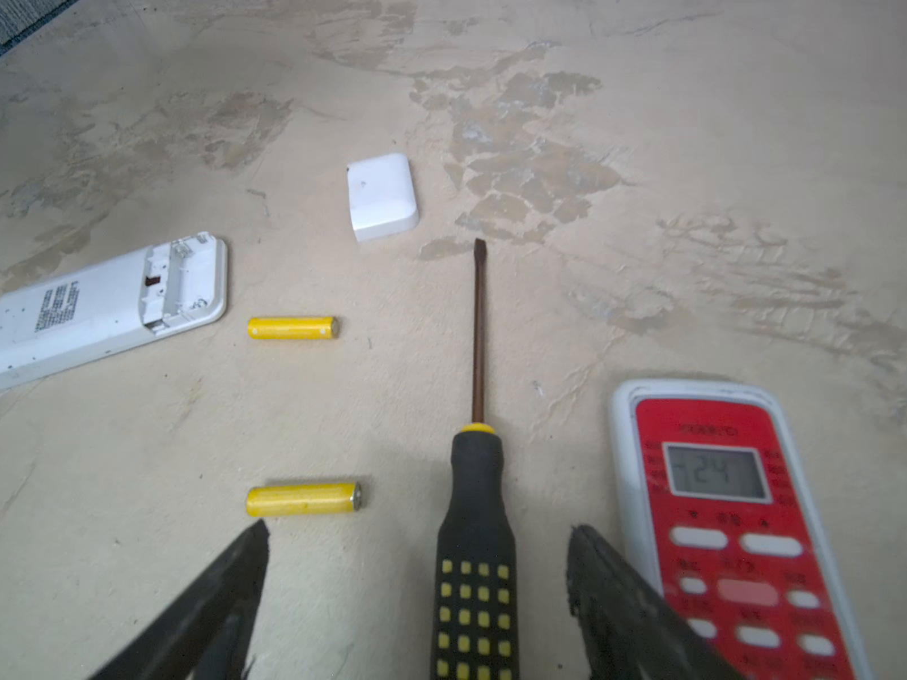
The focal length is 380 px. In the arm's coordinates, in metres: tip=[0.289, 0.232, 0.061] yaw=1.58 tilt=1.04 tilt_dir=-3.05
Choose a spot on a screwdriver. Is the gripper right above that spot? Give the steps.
Screwdriver: at (476, 650)
Going straight down, the gripper lands at: (429, 562)
Offset right in the image: about 0.013 m
Offset up in the image: about -0.020 m
Image right, in the arm's axes = (cos(yaw), sin(yaw)) = (cos(1.58), sin(1.58)) = (-0.009, 1.000)
Image up, in the arm's axes = (-sin(yaw), cos(yaw)) = (-1.000, -0.009)
Move = offset right * image right + offset up * image up = 0.013 * (-0.009, 1.000) + (-0.020) * (-1.000, -0.009) = (0.020, 0.013) m
Goal = tip + move = (0.289, 0.232) + (0.020, 0.013) = (0.309, 0.245) m
Length of the move = sqrt(0.020^2 + 0.013^2) = 0.024 m
Lined up (within 0.02 m)? 0.024 >= 0.02, so no
